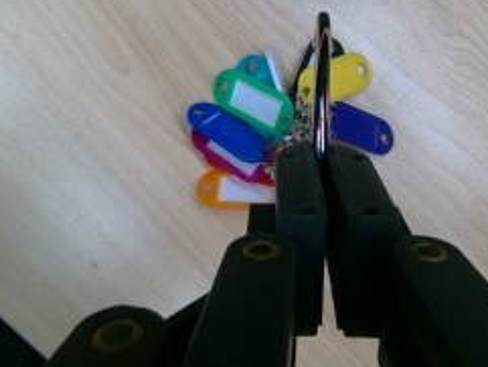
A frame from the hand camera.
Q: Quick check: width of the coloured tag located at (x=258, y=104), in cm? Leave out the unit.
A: 2.0
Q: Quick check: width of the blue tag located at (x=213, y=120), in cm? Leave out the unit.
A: 1.6
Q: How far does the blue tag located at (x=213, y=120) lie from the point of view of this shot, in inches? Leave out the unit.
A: 8.8
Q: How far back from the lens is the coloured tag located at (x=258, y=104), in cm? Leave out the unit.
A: 22.3
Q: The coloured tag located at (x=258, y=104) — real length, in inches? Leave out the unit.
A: 1.7
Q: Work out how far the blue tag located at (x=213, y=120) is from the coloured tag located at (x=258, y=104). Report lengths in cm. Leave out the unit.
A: 2.4
